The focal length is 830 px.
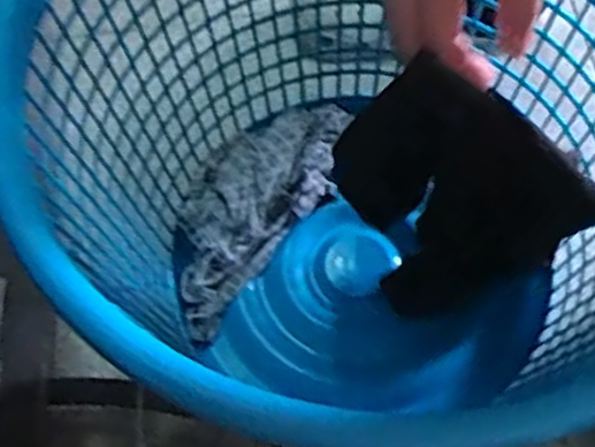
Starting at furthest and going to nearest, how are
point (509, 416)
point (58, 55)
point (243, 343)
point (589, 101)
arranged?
1. point (243, 343)
2. point (589, 101)
3. point (58, 55)
4. point (509, 416)

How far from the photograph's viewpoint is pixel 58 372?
69.7 centimetres

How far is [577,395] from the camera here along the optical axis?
38.3 centimetres

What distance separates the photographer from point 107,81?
0.596 metres

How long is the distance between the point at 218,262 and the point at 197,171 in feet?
0.287

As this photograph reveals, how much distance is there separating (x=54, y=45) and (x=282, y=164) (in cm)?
26.0

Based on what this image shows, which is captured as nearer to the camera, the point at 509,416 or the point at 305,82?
the point at 509,416

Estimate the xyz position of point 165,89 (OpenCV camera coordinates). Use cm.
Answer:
(-10.6, -10.8, 67.0)

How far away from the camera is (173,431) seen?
0.678 meters

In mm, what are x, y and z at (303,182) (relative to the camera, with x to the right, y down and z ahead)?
(5, -36, 743)

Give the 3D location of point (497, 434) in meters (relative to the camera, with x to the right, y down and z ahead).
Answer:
(0.090, 0.095, 0.376)

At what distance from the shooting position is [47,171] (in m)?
0.499

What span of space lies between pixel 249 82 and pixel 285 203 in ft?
0.375

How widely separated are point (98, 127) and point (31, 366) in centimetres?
22.3

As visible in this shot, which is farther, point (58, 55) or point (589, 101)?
point (589, 101)

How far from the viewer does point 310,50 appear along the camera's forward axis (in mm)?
752

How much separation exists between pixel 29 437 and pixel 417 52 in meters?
0.444

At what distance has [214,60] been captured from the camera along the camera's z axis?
2.308ft

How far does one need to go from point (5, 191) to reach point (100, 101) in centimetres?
17.4

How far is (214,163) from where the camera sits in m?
0.763

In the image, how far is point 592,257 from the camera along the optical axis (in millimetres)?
650

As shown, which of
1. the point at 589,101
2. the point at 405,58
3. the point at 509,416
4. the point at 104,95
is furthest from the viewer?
the point at 589,101
